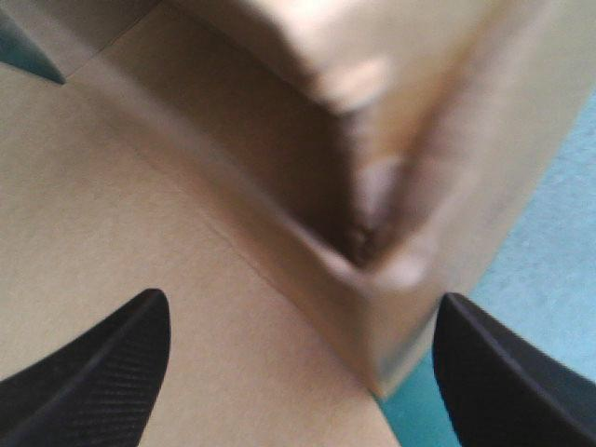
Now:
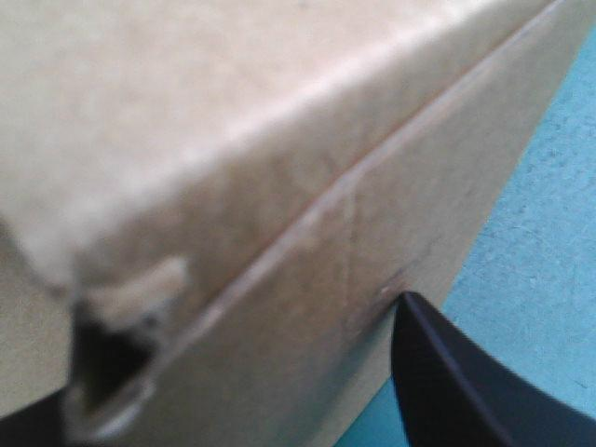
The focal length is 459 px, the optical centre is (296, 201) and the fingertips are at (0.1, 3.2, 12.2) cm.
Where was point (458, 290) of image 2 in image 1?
[528, 211]
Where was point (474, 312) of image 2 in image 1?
[544, 232]
